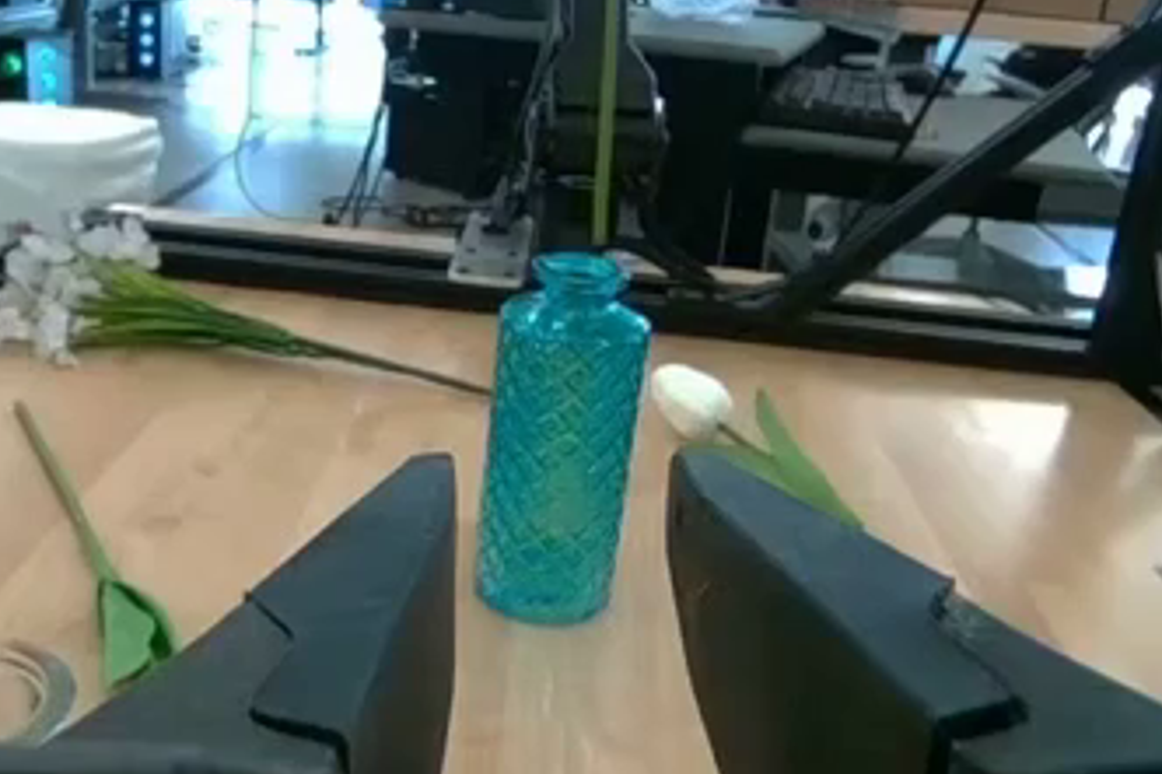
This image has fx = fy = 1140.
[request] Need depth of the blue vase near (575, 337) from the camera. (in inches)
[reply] 15.4 in
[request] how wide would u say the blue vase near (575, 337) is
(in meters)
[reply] 0.049 m
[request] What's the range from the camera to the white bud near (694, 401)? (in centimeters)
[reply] 58.8 cm
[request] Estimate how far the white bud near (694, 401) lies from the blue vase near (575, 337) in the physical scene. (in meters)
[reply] 0.215 m
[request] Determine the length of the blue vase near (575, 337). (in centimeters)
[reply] 13.7 cm
